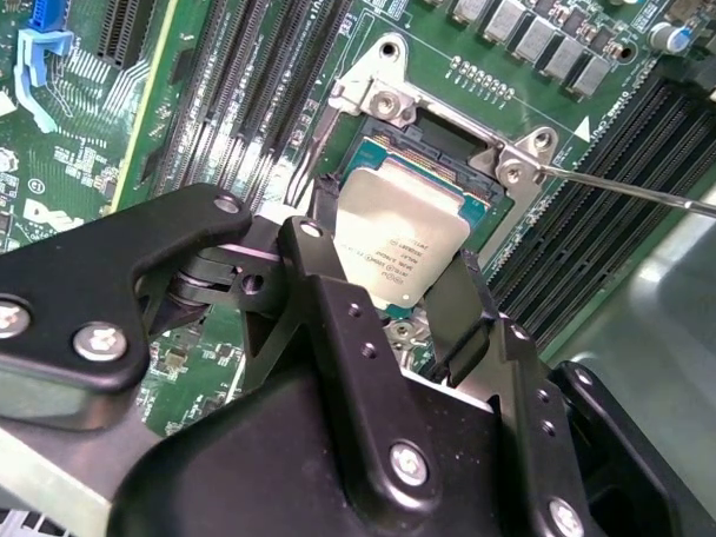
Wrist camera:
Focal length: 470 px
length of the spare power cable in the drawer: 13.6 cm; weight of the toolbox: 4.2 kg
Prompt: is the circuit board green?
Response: yes, it's green

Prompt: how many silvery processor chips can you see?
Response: just one

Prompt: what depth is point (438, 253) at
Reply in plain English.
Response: Point (438, 253) has a depth from the camera of 15.0 cm.

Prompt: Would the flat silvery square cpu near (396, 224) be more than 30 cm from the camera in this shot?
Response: Nope.

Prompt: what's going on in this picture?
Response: a black robotic gripper is holding a silvery processor chip over an open socket on a green circuit board.

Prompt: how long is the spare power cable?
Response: 13.6 cm

